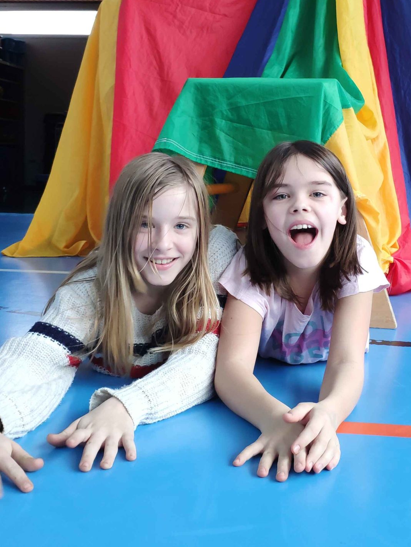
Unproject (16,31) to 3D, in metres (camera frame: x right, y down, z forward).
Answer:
(-2.49, -3.22, 9.46)

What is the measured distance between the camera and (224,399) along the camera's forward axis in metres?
1.16

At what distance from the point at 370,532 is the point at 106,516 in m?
0.29

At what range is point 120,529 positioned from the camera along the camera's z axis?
2.66 feet

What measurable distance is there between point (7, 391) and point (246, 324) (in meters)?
0.40

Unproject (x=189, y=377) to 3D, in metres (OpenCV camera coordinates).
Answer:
(-0.02, 0.17, 1.17)

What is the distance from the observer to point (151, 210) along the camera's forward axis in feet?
3.87

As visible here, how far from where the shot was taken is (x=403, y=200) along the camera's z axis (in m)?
2.54

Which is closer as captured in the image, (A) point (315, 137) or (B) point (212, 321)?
(B) point (212, 321)

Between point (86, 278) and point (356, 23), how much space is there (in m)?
1.57

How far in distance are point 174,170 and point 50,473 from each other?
521 mm

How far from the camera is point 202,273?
1240 mm

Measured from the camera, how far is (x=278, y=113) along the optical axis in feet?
5.84

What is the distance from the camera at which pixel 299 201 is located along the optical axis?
116 cm

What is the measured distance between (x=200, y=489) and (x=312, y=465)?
5.8 inches

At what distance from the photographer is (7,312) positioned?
1901 mm

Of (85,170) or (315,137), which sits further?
(85,170)

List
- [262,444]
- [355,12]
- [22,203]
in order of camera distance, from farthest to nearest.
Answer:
[22,203]
[355,12]
[262,444]

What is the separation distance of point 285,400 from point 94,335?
0.34 m

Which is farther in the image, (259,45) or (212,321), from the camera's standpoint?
(259,45)

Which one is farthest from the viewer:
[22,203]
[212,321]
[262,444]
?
[22,203]

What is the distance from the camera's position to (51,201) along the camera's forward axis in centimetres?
301

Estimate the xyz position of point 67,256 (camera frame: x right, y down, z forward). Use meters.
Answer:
(-0.56, -0.07, 2.99)
